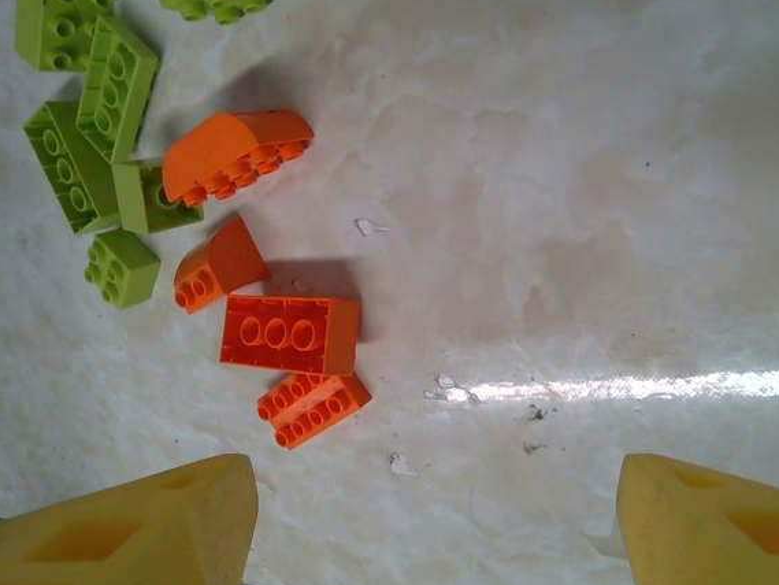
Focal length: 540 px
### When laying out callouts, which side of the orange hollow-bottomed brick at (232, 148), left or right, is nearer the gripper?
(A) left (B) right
(B) right

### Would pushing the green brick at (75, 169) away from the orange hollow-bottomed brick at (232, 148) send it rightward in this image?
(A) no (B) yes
(A) no

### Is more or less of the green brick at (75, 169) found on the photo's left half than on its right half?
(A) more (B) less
(A) more

